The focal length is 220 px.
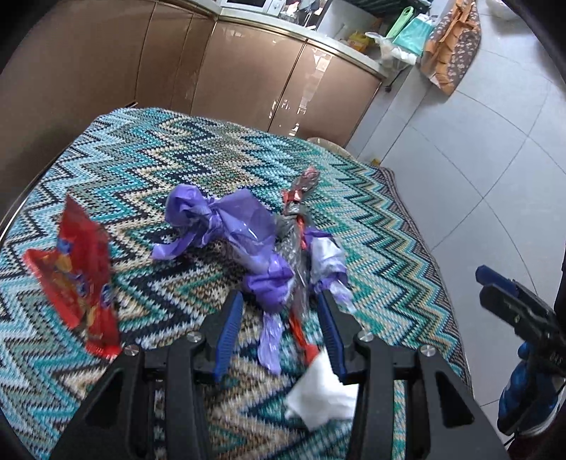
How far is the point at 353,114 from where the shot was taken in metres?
1.011

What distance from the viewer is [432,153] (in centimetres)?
70.1

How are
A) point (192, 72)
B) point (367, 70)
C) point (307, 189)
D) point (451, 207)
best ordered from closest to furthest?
point (307, 189) → point (451, 207) → point (192, 72) → point (367, 70)

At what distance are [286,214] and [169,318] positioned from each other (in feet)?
0.448

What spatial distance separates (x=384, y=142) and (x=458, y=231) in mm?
622

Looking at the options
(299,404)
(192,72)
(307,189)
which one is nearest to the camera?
(299,404)

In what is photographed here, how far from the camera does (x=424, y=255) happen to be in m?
0.302

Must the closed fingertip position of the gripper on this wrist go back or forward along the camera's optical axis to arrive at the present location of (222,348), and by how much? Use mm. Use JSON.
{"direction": "back", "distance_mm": 54}

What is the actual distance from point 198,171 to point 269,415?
248 millimetres

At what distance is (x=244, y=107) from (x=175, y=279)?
1108mm

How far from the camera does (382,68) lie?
0.764 meters

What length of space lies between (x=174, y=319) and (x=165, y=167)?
0.175 m

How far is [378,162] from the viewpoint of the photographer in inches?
37.75

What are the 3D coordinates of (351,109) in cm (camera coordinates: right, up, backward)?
(38.6, 69.8, -99.1)

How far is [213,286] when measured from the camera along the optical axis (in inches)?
6.20

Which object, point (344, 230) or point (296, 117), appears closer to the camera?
point (344, 230)

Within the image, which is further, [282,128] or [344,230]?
[282,128]

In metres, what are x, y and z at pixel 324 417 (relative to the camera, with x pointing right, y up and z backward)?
(0.029, -0.117, -0.104)

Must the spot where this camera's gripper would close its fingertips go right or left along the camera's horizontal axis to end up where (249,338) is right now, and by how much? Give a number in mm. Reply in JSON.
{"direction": "left", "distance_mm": 22}

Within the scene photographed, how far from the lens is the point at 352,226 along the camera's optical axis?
274mm

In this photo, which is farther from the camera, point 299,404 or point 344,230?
point 344,230

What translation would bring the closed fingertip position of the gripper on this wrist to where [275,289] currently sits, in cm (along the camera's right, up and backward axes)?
(-0.3, 0.1, -0.7)

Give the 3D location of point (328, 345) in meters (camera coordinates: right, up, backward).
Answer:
(0.022, -0.048, -0.087)

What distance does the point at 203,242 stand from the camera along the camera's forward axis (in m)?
0.154

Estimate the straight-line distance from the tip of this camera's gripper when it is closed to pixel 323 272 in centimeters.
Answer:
4.6

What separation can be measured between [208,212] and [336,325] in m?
0.109

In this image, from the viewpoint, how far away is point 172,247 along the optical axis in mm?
157
